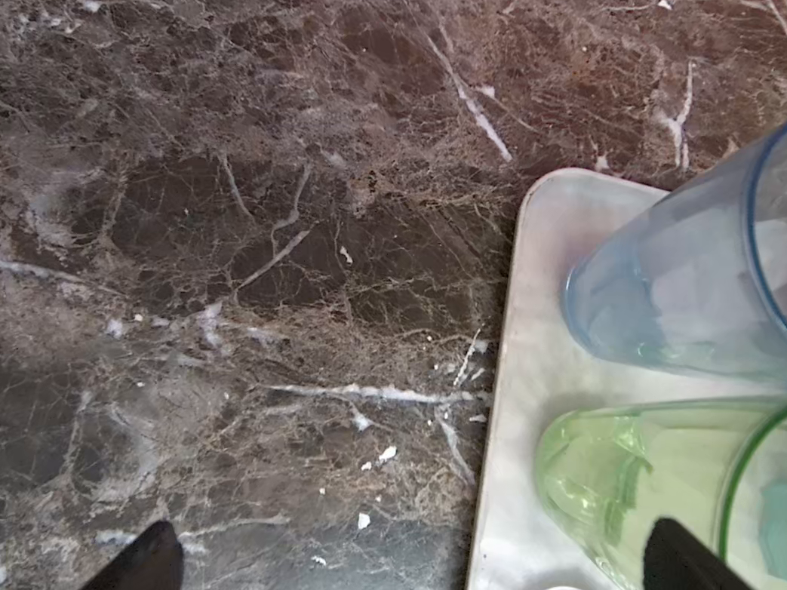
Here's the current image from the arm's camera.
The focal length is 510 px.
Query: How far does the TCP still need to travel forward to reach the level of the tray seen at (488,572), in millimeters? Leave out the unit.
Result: 93
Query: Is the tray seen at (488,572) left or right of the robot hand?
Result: right
